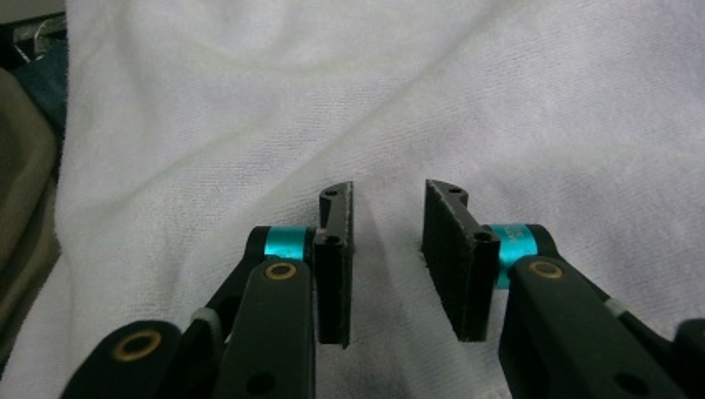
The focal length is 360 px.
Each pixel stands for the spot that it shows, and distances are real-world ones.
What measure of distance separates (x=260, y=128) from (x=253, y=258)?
85 millimetres

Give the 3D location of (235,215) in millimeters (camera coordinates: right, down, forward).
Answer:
(-42, 6, 130)

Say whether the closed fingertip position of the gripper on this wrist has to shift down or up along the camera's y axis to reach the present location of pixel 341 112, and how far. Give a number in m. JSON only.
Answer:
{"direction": "up", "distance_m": 0.043}

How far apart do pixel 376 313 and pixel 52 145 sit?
0.252 metres

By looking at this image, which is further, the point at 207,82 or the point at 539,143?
the point at 207,82

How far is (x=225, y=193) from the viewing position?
134 millimetres

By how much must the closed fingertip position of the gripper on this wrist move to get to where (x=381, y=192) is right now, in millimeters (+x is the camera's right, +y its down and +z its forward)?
(2, -9, 20)

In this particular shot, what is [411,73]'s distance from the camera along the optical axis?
0.512 feet

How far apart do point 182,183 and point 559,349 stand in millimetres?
133

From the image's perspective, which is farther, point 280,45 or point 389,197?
point 280,45

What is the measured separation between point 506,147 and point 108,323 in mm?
148

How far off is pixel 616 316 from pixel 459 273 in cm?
2.8

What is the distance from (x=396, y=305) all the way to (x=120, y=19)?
0.196 meters

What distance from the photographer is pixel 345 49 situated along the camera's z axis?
16.7cm

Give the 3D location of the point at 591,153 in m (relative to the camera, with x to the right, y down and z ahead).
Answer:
(0.086, -0.016, 0.129)

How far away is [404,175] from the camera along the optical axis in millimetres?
136

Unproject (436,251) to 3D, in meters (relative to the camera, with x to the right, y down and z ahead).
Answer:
(0.022, 0.014, 0.095)

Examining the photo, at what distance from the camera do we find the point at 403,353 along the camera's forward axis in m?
0.121

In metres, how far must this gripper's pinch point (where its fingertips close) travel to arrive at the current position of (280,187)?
0.042

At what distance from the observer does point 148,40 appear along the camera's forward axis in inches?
6.84

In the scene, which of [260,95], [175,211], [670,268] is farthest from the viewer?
[260,95]

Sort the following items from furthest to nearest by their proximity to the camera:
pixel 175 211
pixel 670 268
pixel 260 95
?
pixel 260 95, pixel 175 211, pixel 670 268

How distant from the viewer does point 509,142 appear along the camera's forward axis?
0.460ft

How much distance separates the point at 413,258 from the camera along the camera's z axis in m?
0.122

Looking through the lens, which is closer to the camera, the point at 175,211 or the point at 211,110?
the point at 175,211

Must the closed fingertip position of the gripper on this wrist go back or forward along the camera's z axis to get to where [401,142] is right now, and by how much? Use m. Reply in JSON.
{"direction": "forward", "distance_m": 0.029}

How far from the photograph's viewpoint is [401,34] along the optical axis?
6.58 inches
